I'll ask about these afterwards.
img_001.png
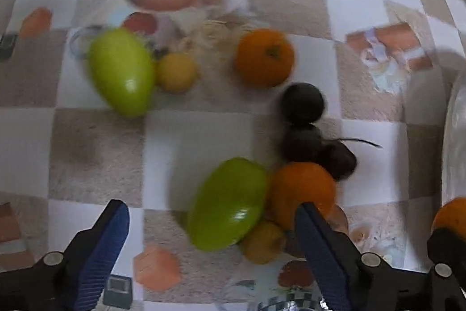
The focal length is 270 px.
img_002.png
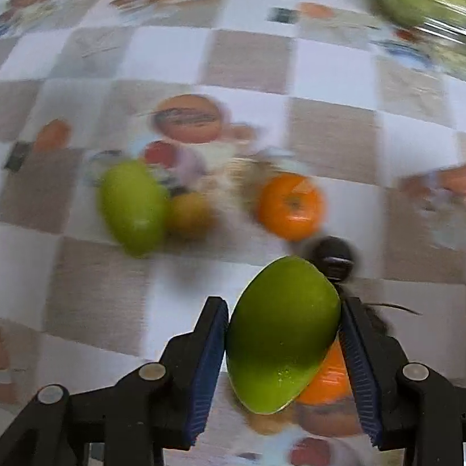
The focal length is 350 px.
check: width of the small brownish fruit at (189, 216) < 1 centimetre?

No

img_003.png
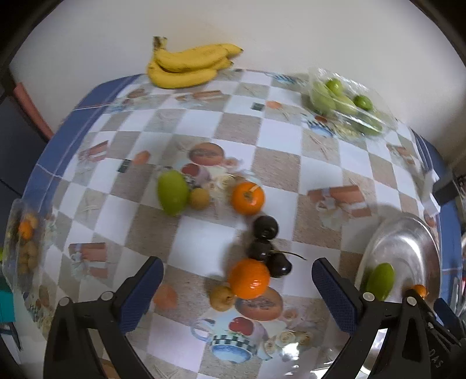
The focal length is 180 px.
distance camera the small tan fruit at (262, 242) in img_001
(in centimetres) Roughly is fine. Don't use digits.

Fourteen centimetres

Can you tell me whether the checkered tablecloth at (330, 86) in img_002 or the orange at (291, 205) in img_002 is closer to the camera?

The orange

